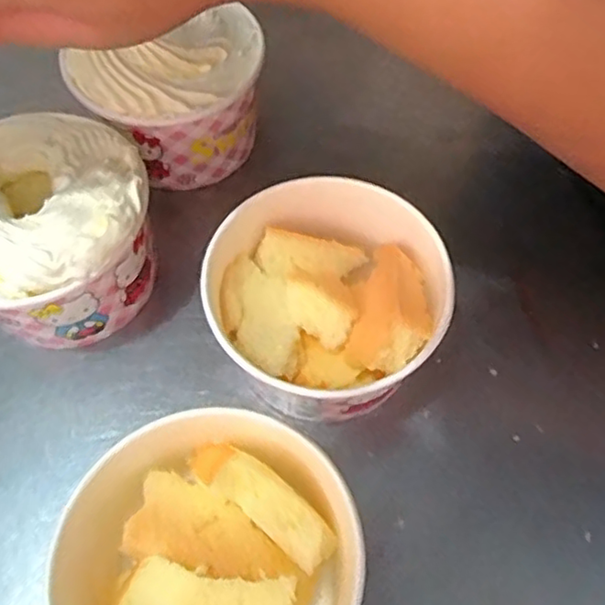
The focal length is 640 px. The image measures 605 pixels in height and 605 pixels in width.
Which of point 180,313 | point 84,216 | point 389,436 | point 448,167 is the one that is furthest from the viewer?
point 448,167

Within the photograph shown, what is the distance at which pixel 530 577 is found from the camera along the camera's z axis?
21.5cm

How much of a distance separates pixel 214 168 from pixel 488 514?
18.0 centimetres

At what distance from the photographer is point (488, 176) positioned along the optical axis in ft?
0.96

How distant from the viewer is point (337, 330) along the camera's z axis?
218 mm

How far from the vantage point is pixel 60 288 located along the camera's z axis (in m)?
0.21

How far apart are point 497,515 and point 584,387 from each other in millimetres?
64

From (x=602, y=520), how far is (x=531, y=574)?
0.108 ft

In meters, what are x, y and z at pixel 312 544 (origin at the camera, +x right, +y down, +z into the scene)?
(0.003, 0.070, 0.185)

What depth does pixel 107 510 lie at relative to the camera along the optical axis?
190 mm

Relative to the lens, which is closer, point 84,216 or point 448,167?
point 84,216

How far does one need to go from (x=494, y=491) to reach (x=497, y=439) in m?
0.02

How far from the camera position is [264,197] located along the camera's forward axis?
0.23 meters

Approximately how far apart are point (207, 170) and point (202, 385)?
96 mm

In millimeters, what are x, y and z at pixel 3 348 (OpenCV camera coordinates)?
(-116, 18, 251)

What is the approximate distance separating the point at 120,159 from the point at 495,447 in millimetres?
172

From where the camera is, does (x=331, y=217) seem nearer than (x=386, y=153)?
Yes

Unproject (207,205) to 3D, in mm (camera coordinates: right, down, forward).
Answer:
(-47, -48, 316)

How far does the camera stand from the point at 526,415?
0.24 meters

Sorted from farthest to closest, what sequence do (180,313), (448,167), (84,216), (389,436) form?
(448,167), (180,313), (389,436), (84,216)

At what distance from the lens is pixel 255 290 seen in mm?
235

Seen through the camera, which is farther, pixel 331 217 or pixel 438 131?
pixel 438 131

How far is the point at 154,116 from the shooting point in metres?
0.24
